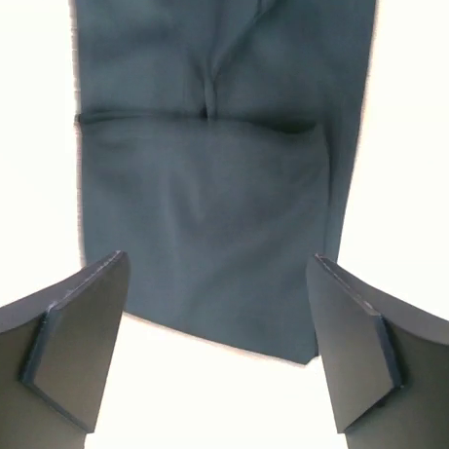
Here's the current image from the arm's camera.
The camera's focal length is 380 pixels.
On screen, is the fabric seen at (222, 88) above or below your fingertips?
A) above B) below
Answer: A
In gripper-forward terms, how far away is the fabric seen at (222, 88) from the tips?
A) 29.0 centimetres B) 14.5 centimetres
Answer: B
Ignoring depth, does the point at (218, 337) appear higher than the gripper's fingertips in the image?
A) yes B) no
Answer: B
